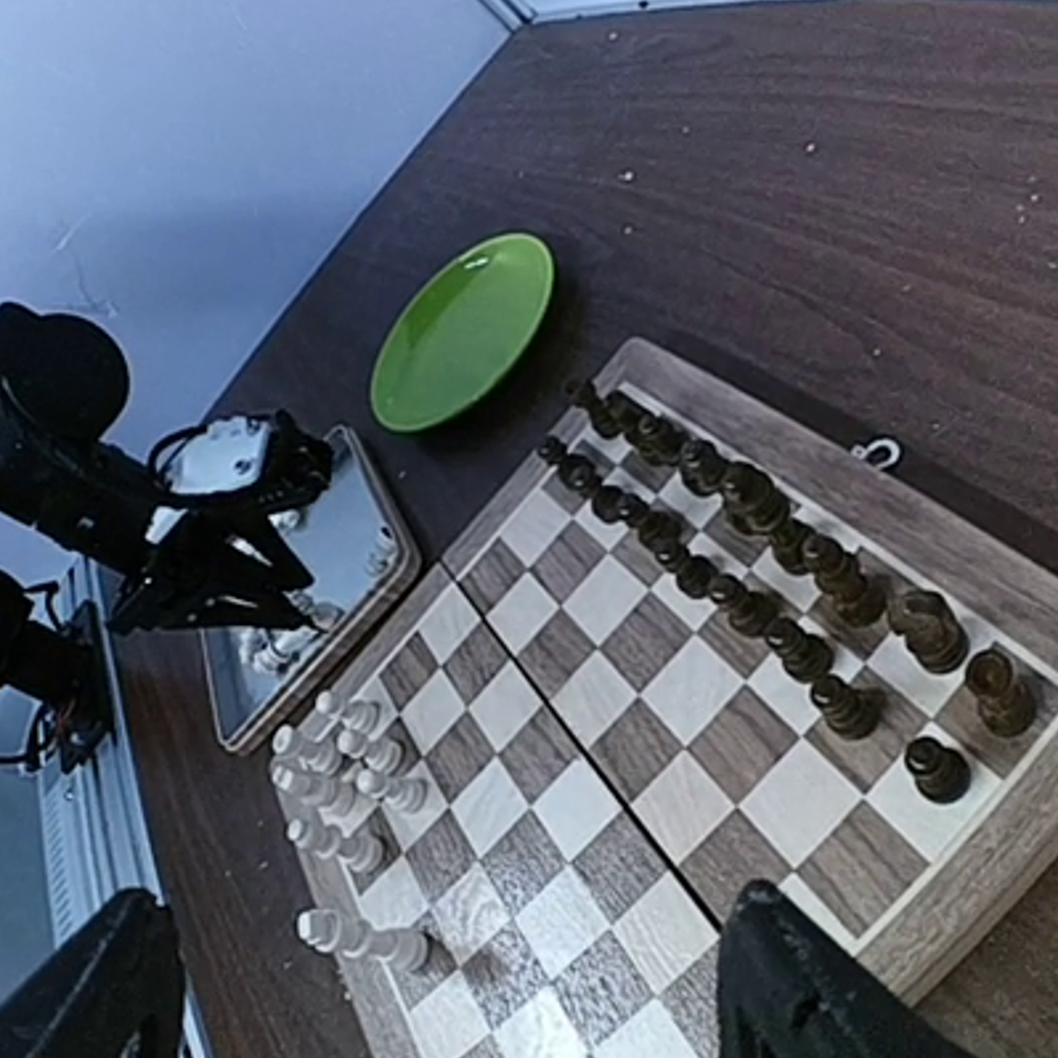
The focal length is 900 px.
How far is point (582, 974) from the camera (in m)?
0.258
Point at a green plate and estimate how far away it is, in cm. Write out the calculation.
Pixel: (465, 332)
Edges: (387, 430), (537, 238)
Size in the image = √((537 − 387)² + (430 − 238)²) = 244 px
Actual size ≈ 15.2 cm
Depth = focal length × actual size ÷ size in the image = 900 × 15.2 ÷ 244 = 56.1 cm
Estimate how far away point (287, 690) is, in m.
0.496
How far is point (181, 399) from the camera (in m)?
0.891
